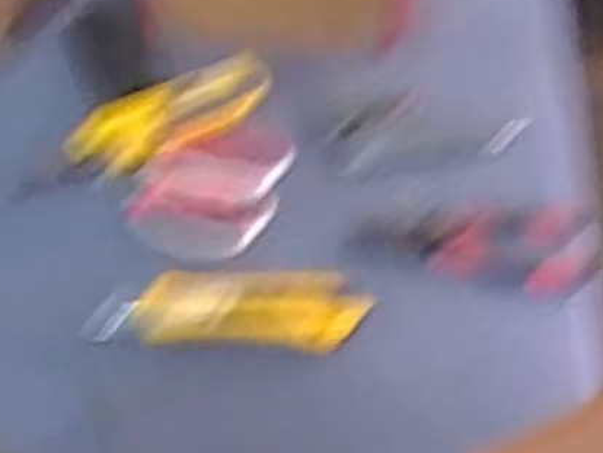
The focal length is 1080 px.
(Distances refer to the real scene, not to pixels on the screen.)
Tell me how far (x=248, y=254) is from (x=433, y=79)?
23.1cm

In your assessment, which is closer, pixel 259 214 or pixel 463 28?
pixel 259 214

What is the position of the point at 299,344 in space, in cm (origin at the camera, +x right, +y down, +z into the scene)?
(-0.1, 7.5, 68.5)

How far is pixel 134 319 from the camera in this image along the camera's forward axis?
2.255ft

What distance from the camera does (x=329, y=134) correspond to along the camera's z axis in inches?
31.49

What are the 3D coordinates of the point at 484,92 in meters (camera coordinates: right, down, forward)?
(0.147, -0.107, 0.898)

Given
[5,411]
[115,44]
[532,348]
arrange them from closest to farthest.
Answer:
[5,411] < [532,348] < [115,44]

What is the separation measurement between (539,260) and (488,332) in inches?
2.82

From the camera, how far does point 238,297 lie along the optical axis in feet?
2.284

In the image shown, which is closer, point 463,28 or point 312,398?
point 312,398

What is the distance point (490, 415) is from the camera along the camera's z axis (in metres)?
0.689

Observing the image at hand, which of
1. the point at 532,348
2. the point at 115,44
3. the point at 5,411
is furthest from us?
the point at 115,44

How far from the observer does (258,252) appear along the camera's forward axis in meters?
0.732

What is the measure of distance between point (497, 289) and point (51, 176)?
1.069ft

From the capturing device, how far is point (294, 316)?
69.0 cm

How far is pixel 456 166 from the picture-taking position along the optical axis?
810mm

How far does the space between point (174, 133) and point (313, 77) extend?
0.112 m

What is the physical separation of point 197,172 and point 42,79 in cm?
15.2

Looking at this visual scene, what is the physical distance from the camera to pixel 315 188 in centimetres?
76.9

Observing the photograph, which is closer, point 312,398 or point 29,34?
point 312,398

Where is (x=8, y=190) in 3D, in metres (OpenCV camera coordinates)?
(-0.213, -0.027, 0.777)

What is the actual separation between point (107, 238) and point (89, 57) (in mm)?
164

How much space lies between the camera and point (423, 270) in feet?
2.374
